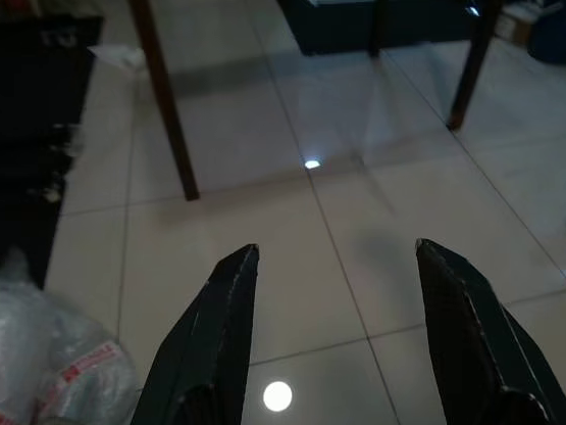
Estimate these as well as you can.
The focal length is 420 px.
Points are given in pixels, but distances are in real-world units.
The spot at pixel (134, 217) is how far from the spot at pixel (316, 227)? A rough figure will do.
496 mm
I want to know how far the spot at pixel (316, 227) is from the camera. A rough figure will do.
1119 mm
I need to know which of the spot at pixel (88, 417) and the spot at pixel (0, 369) is farther from the camera.
the spot at pixel (88, 417)
If you measured straight from the spot at pixel (156, 35) to the spot at pixel (499, 187) with a ruler, what would you get? A rough figure will do.
1001 mm
Need to know if the spot at pixel (393, 329) is further from the camera than the spot at pixel (499, 187). Yes or no?
no
For this photo, is the spot at pixel (134, 217) or the spot at pixel (156, 35) closer to the camera?
the spot at pixel (156, 35)
